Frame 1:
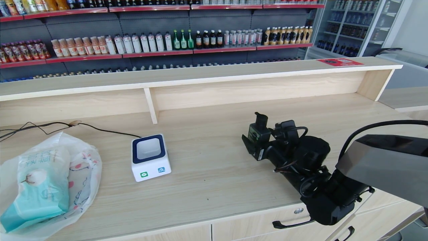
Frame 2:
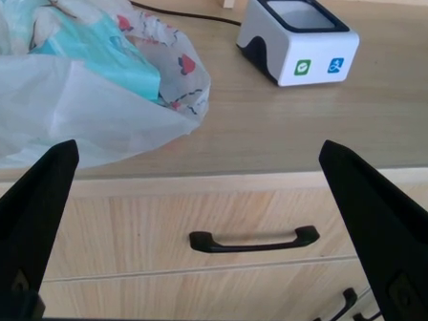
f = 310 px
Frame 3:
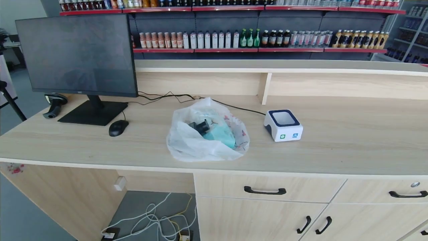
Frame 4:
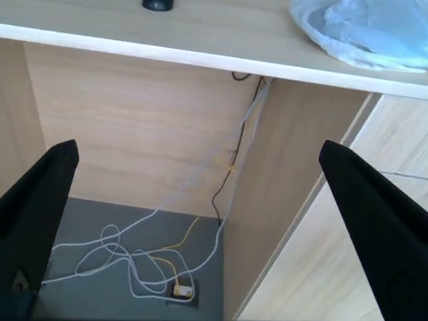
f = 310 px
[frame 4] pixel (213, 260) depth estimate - 121.1cm.
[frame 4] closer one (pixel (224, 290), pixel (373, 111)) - Pixel (373, 111).
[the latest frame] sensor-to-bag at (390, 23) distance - 40.0cm.
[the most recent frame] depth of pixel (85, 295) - 106.3cm.
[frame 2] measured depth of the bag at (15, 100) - 14.8cm.
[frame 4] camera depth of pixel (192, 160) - 113.7cm.
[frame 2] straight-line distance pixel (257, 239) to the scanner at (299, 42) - 20.2cm.
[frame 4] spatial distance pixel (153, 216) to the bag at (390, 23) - 108.5cm.
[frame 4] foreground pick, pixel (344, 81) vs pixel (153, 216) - Pixel (344, 81).
